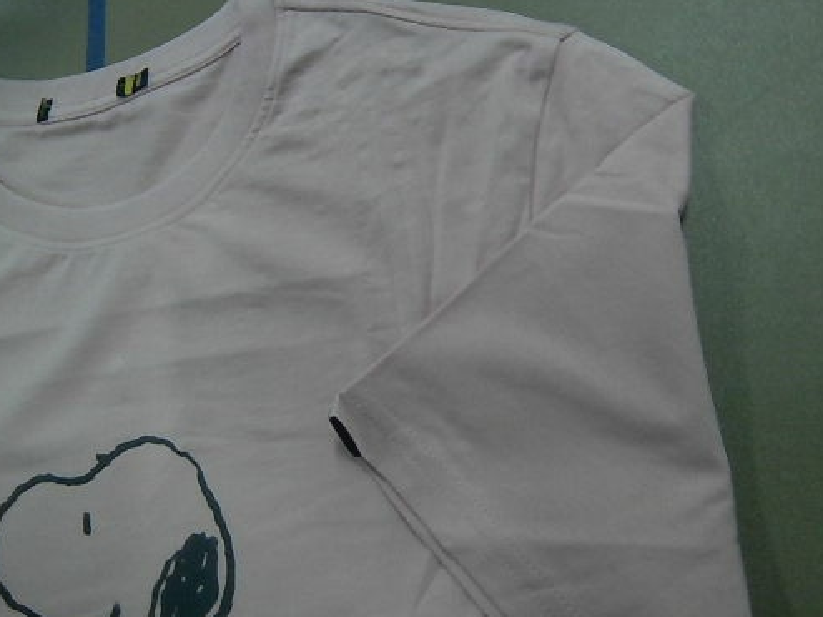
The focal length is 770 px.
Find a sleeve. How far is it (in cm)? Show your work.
Location: (537, 433)
Edges: (337, 398), (700, 354)
Size in pixels = √((700 - 337)² + (398 - 354)²) = 366 px
True size ≈ 12.4 cm
Depth = focal length × true size / size in pixels = 770 × 12.4 / 366 = 26.1 cm
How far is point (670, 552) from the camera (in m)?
0.237
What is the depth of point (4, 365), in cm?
33.9
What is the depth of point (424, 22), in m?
0.318
